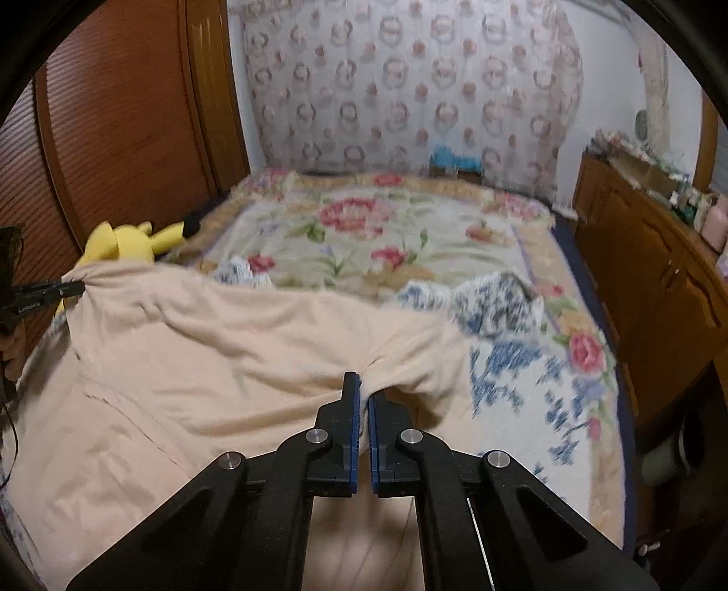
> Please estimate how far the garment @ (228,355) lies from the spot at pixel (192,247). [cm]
80.0 cm
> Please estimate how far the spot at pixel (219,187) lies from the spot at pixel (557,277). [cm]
141.6 cm
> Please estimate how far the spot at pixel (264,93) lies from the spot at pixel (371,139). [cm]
87.8 cm
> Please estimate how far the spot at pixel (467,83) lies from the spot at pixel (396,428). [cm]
185.6 cm
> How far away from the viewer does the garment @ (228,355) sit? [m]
0.192 m
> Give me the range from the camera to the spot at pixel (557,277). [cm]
67.9 cm
